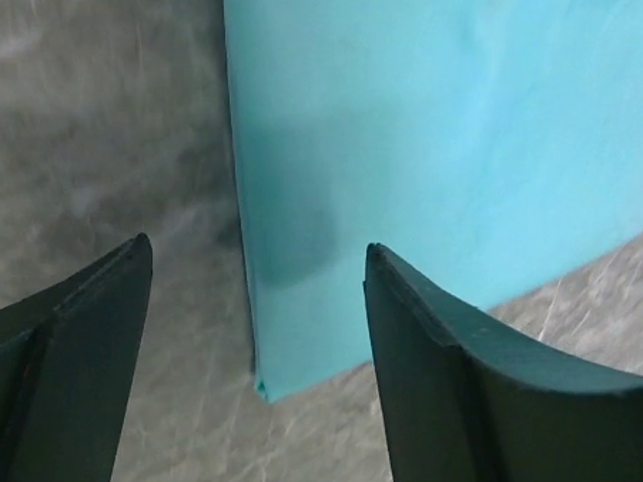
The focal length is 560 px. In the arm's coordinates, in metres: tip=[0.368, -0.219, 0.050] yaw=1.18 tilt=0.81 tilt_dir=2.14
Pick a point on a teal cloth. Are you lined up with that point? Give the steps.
Teal cloth: at (469, 23)
Going straight down, the gripper lands at: (204, 219)
Gap right in the picture ≈ 0.093 m
Gap up in the picture ≈ 0.062 m
Picture right, in the arm's axes = (cos(yaw), sin(yaw)) = (cos(1.18), sin(1.18)) = (0.381, 0.925)
Picture up, in the arm's axes = (-sin(yaw), cos(yaw)) = (-0.925, 0.381)
Move = gap right * picture right + gap up * picture up = 0.093 * (0.381, 0.925) + 0.062 * (-0.925, 0.381) = (-0.022, 0.110) m
New position = tip + move = (0.368, -0.219) + (-0.022, 0.110) = (0.346, -0.109) m
Distance to move = sqrt((-0.022)^2 + 0.110^2) = 0.112 m
Lined up (within 0.02 m)? 0.112 >= 0.02, so no
